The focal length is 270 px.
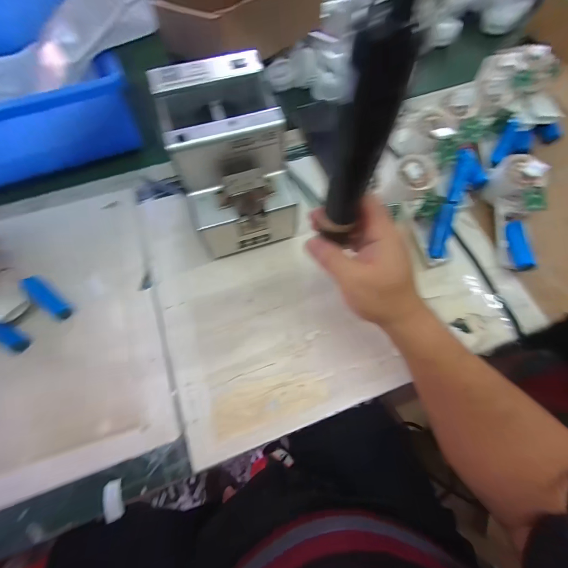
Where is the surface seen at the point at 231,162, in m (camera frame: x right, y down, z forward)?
(-0.061, -0.142, 0.320)

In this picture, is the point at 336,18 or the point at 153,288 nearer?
the point at 153,288

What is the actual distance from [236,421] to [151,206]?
1.091 feet

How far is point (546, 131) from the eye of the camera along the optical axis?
1.491 ft

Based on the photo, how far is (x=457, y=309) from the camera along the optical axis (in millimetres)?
360

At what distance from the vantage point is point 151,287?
37.0cm

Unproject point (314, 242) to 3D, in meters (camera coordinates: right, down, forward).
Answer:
(0.030, -0.039, 0.263)

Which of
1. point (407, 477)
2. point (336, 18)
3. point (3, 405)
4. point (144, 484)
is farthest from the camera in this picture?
point (336, 18)

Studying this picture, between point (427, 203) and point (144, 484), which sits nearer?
point (144, 484)

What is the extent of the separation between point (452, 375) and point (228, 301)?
271mm

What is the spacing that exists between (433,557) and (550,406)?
873mm

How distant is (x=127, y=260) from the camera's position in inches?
15.21

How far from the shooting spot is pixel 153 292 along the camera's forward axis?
368mm

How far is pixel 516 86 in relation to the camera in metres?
0.462

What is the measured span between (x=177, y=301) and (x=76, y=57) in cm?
37.8

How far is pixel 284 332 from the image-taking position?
356mm

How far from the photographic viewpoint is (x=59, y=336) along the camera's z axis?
345 mm

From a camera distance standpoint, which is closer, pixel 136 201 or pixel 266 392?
pixel 266 392

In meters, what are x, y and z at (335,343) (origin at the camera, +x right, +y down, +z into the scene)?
(0.066, 0.076, 0.344)

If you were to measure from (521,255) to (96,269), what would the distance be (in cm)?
57.6

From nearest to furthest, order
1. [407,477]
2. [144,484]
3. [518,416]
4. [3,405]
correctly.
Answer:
[518,416] < [144,484] < [3,405] < [407,477]

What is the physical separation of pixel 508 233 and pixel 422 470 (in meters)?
0.366

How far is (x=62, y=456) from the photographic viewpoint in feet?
1.003
